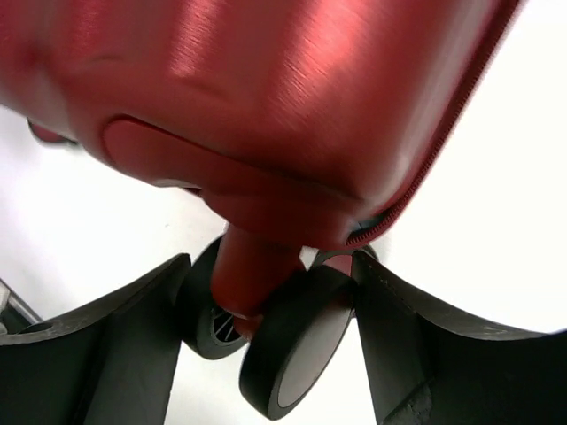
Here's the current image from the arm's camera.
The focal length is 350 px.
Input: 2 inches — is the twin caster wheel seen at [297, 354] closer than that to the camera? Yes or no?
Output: no
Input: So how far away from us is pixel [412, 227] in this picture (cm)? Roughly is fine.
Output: 28
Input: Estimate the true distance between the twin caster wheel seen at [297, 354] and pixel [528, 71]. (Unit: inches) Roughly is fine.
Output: 10
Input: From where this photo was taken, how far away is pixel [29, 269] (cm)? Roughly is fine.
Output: 44
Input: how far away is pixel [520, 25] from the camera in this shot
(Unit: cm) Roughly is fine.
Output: 24
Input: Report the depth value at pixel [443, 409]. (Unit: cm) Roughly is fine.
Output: 7
